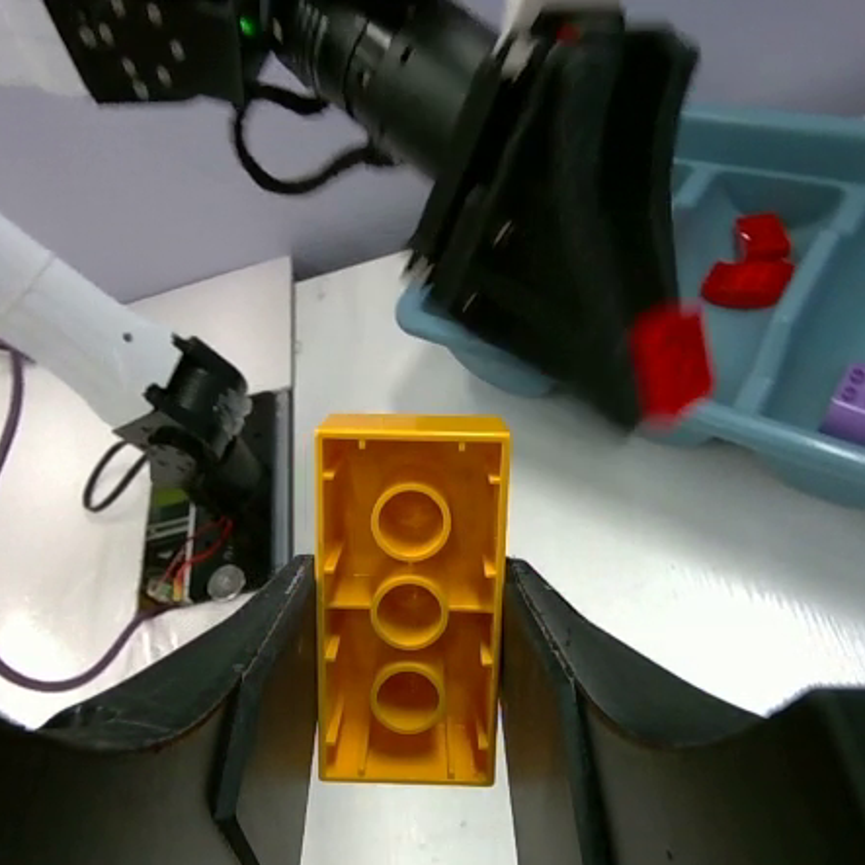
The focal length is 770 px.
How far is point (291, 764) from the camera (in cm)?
11.2
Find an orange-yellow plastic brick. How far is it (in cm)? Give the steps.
Pixel: (409, 487)
Endpoints: (412, 416), (412, 782)
Apparent size = 782 - 416 = 366 px
Actual size ≈ 6.4 cm
Depth = focal length · actual size / apparent size = 770 · 6.4 / 366 = 13.5 cm
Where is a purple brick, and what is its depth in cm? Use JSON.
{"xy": [860, 405], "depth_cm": 50.1}
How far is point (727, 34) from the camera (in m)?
0.653
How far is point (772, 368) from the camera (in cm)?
49.7
